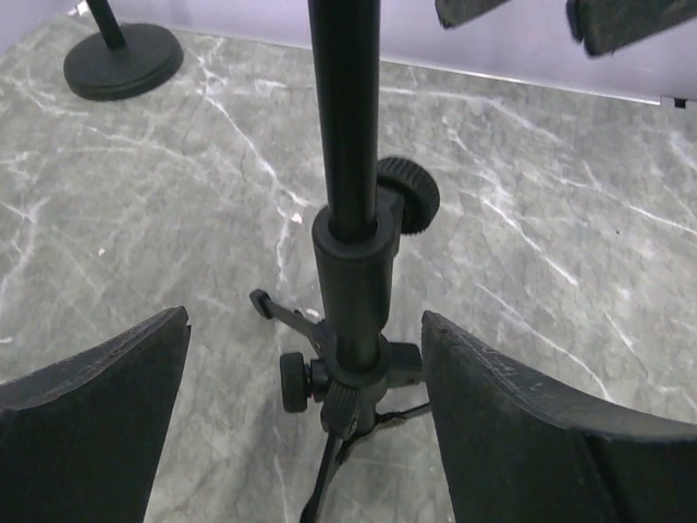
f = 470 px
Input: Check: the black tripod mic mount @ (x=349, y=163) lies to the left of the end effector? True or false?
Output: False
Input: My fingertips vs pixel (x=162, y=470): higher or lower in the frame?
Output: Higher
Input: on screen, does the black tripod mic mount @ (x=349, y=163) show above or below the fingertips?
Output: Above
